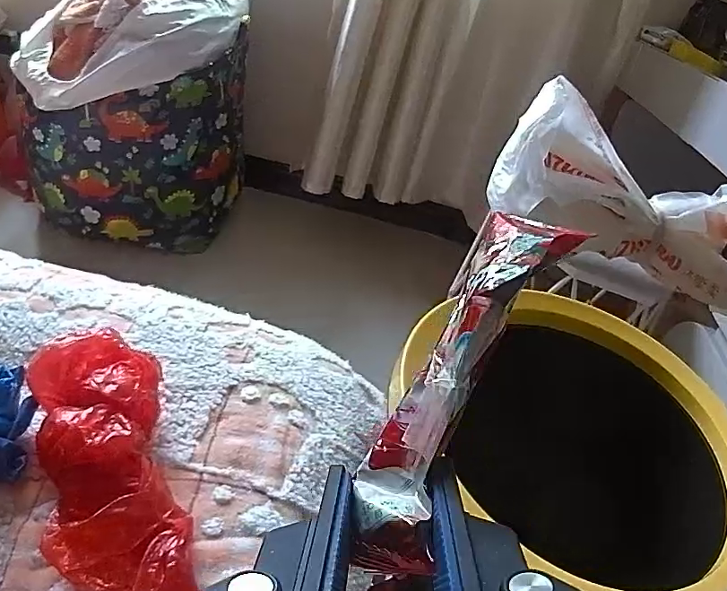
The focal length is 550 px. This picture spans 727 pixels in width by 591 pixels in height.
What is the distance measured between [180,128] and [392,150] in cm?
50.3

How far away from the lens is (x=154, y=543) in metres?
0.196

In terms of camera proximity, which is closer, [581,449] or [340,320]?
[581,449]

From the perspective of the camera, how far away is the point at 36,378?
228mm

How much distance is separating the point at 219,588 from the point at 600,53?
52.32 inches

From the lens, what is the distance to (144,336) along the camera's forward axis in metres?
0.307

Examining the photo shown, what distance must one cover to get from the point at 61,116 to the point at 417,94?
0.768 metres

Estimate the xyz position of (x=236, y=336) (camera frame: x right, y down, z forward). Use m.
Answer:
(-0.079, 0.025, 0.337)

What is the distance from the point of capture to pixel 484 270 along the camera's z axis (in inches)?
4.92

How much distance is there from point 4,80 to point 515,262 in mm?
1656

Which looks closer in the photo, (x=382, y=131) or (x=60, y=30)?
(x=60, y=30)

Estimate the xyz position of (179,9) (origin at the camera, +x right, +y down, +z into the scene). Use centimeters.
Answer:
(-34.4, -54.4, 90.0)

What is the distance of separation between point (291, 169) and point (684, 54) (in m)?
1.005

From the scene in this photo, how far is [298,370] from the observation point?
1.088 feet

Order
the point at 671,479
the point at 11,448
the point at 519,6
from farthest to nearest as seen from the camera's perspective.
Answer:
the point at 519,6
the point at 671,479
the point at 11,448

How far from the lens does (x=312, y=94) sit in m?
1.307

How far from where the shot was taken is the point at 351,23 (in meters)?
1.086

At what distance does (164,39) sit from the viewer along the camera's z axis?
0.888m

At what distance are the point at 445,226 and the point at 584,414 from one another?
1096 millimetres

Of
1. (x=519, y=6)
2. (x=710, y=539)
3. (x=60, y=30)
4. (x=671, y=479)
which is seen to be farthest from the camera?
(x=519, y=6)

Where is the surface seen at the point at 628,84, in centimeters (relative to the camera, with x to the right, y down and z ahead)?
(62.4, -52.1, 114.9)

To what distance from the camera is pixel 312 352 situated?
1.192 ft
